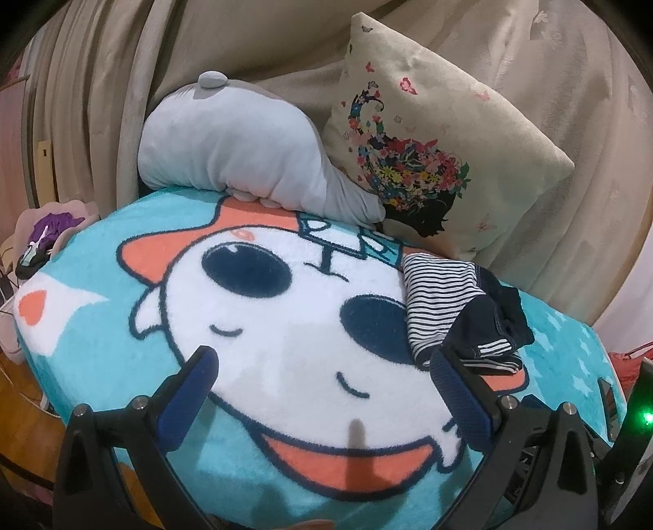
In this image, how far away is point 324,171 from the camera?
1.100 feet

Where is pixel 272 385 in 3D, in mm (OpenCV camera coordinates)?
(-37, 80, 163)

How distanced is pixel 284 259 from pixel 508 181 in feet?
1.012

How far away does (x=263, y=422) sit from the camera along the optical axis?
0.458 feet

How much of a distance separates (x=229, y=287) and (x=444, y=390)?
19.9 centimetres

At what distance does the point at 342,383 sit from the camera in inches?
6.99

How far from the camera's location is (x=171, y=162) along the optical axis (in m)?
0.309

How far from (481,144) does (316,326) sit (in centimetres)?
27.9

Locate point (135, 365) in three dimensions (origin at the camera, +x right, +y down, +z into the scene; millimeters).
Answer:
(-142, 69, 139)

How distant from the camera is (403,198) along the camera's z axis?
1.056 ft

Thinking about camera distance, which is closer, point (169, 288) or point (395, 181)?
point (169, 288)

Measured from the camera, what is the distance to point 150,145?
11.75 inches

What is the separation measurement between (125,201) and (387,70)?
0.480m

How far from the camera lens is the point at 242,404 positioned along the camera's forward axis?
0.146 meters

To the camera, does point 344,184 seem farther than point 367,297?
Yes

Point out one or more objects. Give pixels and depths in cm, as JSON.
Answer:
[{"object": "grey plush pillow", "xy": [245, 143], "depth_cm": 28.8}]

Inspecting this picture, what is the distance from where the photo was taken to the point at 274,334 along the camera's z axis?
20.0 cm

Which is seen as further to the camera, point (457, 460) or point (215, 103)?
point (215, 103)
